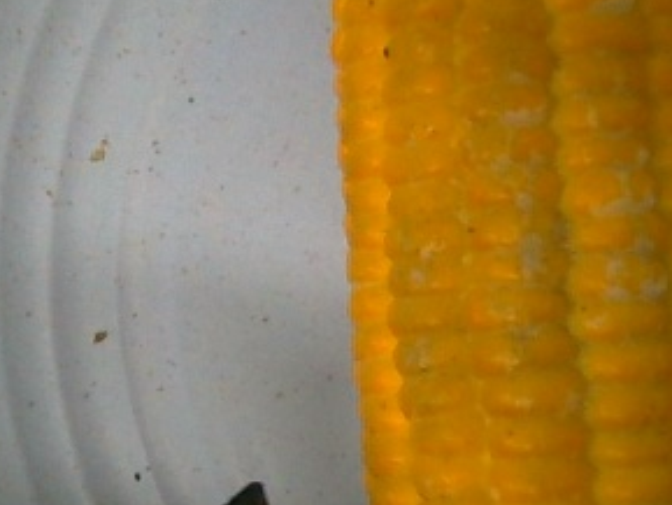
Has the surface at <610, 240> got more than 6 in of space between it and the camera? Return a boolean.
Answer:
false
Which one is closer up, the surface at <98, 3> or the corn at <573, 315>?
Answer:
I'd say the corn at <573, 315>.
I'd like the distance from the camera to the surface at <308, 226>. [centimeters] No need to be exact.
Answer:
13 cm from the camera.
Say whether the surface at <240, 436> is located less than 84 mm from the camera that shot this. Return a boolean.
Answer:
false
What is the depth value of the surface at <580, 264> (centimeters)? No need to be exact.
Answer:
That's 8 cm.
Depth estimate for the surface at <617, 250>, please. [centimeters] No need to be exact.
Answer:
About 8 cm from the camera.
